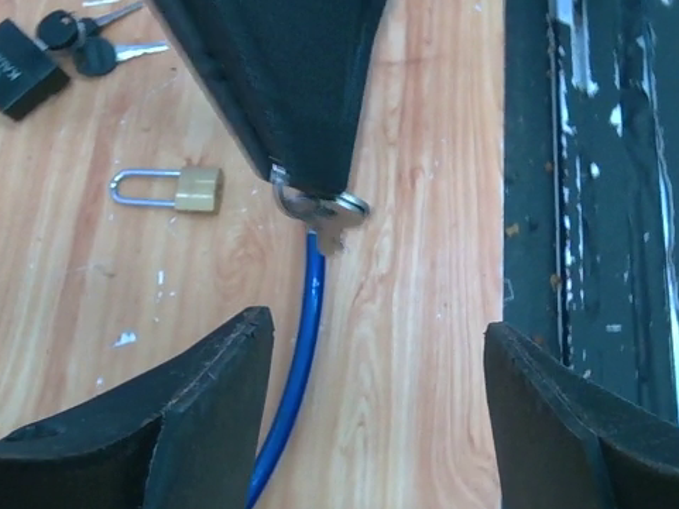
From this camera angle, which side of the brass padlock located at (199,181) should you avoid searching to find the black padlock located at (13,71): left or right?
right

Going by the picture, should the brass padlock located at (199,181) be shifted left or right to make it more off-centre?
left

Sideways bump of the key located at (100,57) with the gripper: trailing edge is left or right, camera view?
right

